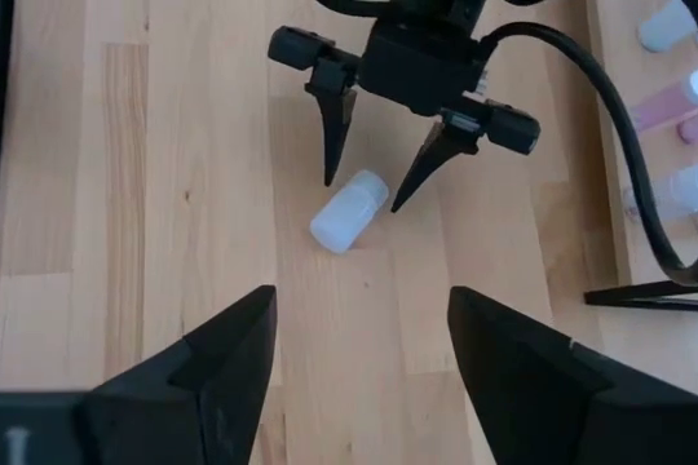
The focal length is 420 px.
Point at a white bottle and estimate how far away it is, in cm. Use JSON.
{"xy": [347, 213], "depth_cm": 31.2}
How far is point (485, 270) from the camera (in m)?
0.36
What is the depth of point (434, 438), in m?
0.32
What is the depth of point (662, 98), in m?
0.33
